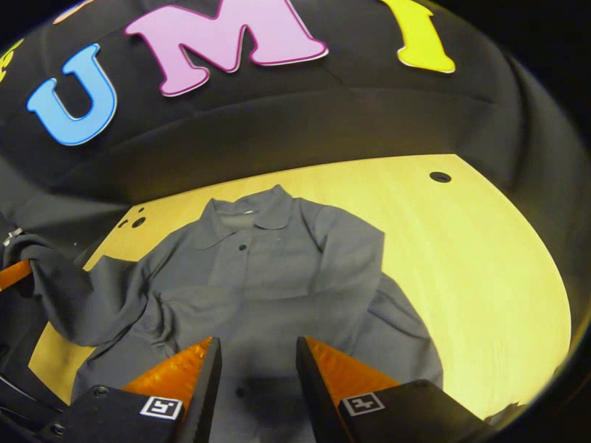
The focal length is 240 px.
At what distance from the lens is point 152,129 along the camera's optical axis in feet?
1.490

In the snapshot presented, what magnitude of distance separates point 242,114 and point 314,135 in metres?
0.177

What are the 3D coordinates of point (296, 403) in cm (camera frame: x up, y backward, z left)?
(-20.5, -16.9, -1.4)

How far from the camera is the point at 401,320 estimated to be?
22.2 cm

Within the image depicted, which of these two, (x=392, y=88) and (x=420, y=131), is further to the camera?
(x=420, y=131)

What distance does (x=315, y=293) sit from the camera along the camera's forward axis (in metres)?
0.248

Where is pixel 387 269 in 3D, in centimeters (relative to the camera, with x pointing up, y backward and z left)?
(-7.2, -30.2, -13.0)

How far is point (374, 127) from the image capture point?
0.507 meters

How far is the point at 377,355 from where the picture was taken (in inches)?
7.82

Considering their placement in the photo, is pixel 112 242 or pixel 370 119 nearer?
pixel 370 119

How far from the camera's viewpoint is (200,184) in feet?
2.140

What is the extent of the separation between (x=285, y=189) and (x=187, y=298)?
0.355 m

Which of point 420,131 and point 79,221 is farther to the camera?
point 79,221

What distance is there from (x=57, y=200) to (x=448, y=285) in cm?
114.1

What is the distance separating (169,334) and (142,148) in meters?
0.526

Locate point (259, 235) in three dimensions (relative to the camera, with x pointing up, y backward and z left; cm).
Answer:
(-2.9, -42.5, 6.6)

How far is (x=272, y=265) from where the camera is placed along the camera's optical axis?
35.7 cm

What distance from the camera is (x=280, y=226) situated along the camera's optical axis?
0.426 meters

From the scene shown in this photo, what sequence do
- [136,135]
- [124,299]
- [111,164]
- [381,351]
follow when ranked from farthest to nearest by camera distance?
1. [111,164]
2. [136,135]
3. [124,299]
4. [381,351]

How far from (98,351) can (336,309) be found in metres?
0.399

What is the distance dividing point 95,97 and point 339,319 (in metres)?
0.688

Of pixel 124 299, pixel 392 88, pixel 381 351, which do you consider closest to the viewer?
pixel 381 351

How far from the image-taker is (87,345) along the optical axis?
0.238m
